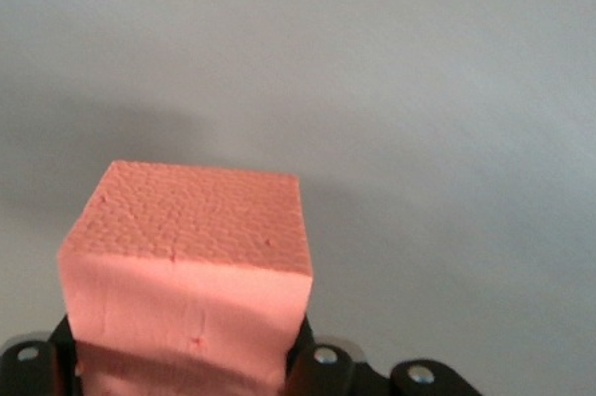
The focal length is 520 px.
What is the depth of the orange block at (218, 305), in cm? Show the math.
Real span ~ 5.2 cm
Edges: (66, 305), (306, 305)
Span in pixels = 306 - 66 = 240 px
Depth = focal length * real span / span in pixels = 520 * 5.2 / 240 = 11.3 cm
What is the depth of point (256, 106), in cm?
23.8
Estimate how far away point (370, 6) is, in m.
0.23
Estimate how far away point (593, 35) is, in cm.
22.2
